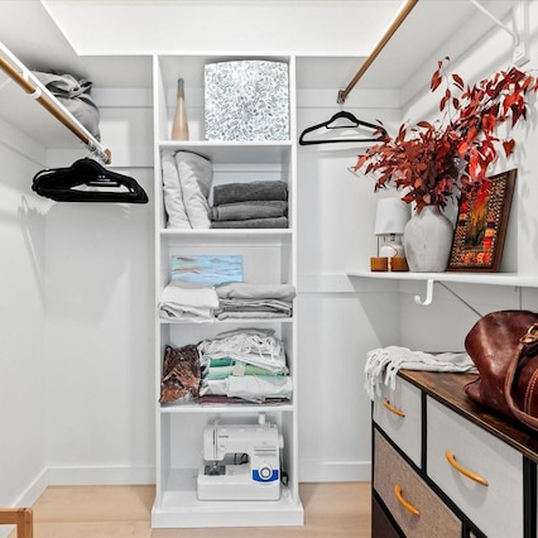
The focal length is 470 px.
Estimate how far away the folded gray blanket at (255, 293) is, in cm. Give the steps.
Edge pixels: (215, 290), (295, 293)
Actual size ≈ 36.4 cm
Apparent size = √((295 - 215)² + (293 - 290)²) = 80 px
Depth = focal length · actual size / apparent size = 470 · 36.4 / 80 = 213.8 cm
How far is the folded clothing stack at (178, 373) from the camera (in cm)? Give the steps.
Edge pixels: (182, 346), (179, 400)
Actual size ≈ 25.2 cm
Apparent size = √((182 - 179)² + (400 - 346)²) = 54 px
Depth = focal length · actual size / apparent size = 470 · 25.2 / 54 = 219.3 cm
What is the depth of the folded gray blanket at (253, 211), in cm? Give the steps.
Edge pixels: (210, 213), (287, 208)
Actual size ≈ 35.9 cm
Apparent size = √((287 - 210)² + (213 - 208)²) = 77 px
Depth = focal length · actual size / apparent size = 470 · 35.9 / 77 = 219.1 cm
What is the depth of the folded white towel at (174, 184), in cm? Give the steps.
Edge pixels: (168, 150), (178, 229)
Actual size ≈ 36.8 cm
Apparent size = √((178 - 168)² + (229 - 150)²) = 80 px
Depth = focal length · actual size / apparent size = 470 · 36.8 / 80 = 216.2 cm
